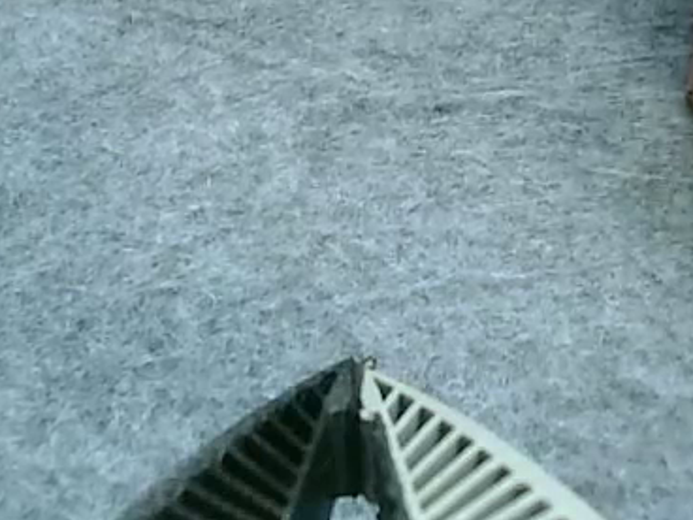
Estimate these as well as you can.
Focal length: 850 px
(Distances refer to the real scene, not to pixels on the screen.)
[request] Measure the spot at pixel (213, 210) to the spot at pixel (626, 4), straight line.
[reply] around 4.1 in
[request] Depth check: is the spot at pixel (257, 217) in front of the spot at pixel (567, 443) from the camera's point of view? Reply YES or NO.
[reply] NO
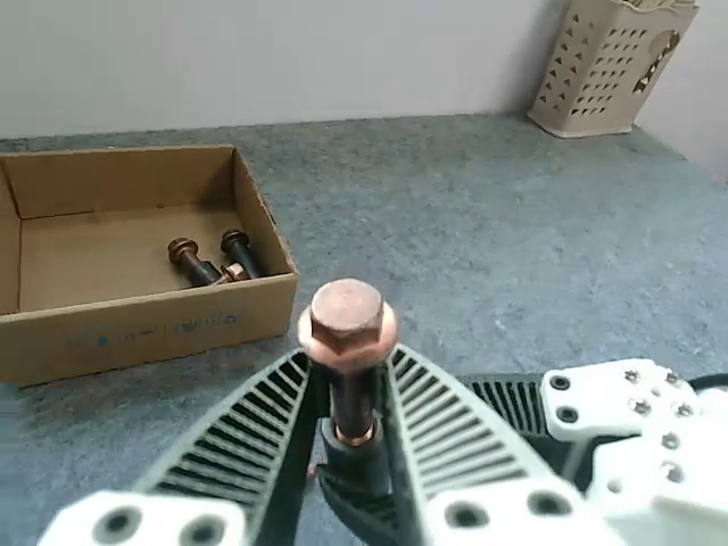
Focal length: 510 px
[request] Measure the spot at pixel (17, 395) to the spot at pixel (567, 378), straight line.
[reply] around 10.4 in
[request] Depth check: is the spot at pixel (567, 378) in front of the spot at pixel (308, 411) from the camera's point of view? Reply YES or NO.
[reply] NO
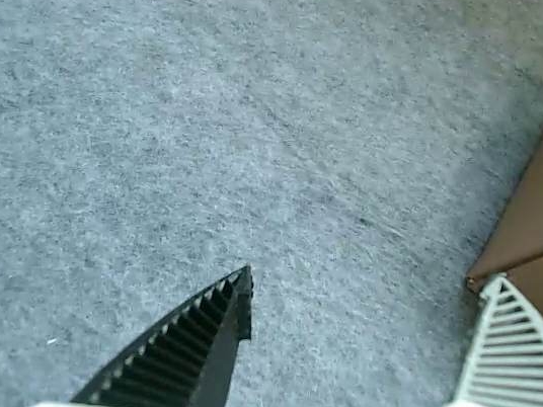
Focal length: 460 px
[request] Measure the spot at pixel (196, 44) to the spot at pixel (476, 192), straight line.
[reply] around 6.4 in
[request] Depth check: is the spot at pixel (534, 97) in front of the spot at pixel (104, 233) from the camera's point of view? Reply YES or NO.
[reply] NO
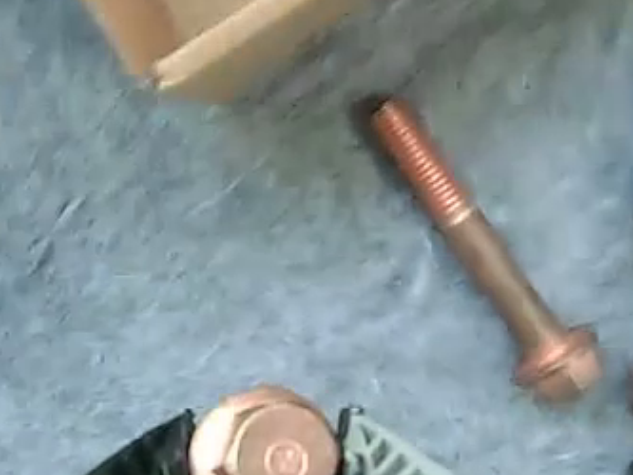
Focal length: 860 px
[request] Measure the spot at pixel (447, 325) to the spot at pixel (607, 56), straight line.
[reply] around 2.6 in
